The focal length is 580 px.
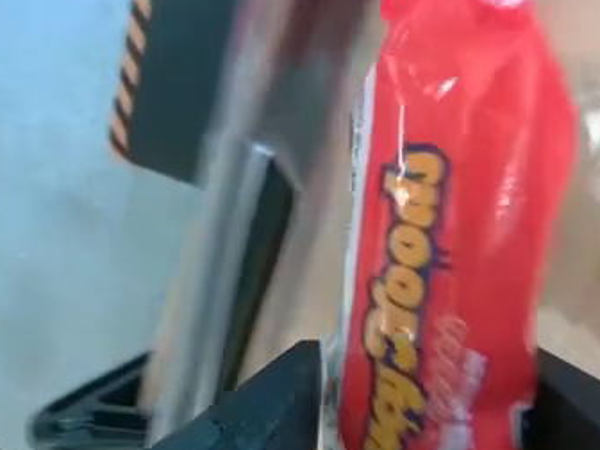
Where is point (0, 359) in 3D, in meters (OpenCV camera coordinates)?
(-0.519, 0.237, 1.046)

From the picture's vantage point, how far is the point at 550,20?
0.555 ft

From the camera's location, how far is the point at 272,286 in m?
0.213

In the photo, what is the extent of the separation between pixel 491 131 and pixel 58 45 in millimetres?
971

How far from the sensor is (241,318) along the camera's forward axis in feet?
0.718

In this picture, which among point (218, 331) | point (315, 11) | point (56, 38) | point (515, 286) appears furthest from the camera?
point (56, 38)

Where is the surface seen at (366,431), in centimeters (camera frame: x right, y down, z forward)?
(1.0, 3.1, 8.4)

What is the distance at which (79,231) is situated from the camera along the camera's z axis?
3.122 ft

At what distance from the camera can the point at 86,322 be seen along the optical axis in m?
0.965

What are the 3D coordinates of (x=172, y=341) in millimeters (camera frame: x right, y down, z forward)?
(-49, 46, 228)

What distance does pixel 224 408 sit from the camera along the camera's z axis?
7.5 cm

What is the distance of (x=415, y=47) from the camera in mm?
77

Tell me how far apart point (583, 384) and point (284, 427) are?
0.143ft

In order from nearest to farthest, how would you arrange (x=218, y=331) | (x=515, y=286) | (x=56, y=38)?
1. (x=515, y=286)
2. (x=218, y=331)
3. (x=56, y=38)

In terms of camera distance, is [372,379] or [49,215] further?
[49,215]

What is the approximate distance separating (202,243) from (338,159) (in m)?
0.057

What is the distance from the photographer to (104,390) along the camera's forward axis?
0.777 feet

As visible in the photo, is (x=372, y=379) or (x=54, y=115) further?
(x=54, y=115)

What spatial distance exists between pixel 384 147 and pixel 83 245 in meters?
0.942

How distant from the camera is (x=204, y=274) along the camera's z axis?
8.35 inches

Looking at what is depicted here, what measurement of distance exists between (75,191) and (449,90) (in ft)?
3.102

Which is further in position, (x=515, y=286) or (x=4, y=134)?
(x=4, y=134)

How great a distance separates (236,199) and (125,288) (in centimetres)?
77.2
